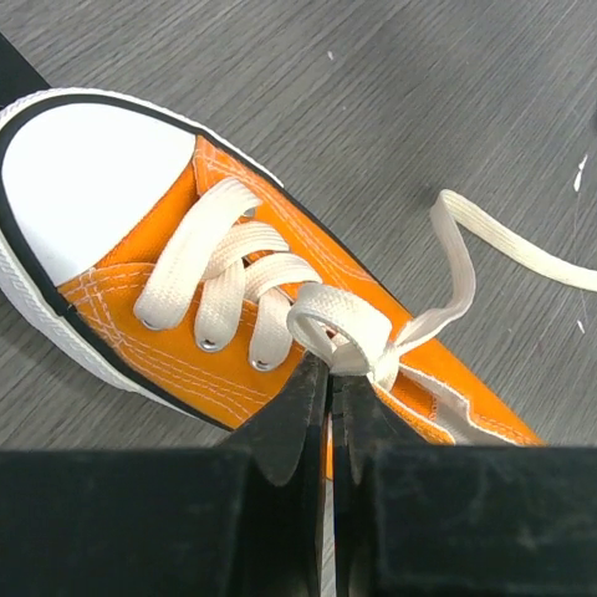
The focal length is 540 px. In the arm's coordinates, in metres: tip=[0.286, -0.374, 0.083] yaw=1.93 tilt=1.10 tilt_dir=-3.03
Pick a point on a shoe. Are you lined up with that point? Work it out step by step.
Shoe: pixel (159, 258)
Where the gripper would land, going straight down: (325, 366)
Gap right in the picture ≈ -0.043 m
Gap up in the picture ≈ 0.030 m
Picture right, in the arm's axes = (cos(yaw), sin(yaw)) = (cos(1.93), sin(1.93)) = (-0.352, 0.936)
Picture up, in the arm's axes = (-sin(yaw), cos(yaw)) = (-0.936, -0.352)
Move = gap right × picture right + gap up × picture up = -0.043 × (-0.352, 0.936) + 0.030 × (-0.936, -0.352) = (-0.013, -0.051) m
Goal = tip + move = (0.286, -0.374) + (-0.013, -0.051) = (0.273, -0.425) m
Distance to move = √((-0.013)² + (-0.051)²) = 0.053 m
Lined up (within 0.02 m)? 0.053 ≥ 0.02, so no
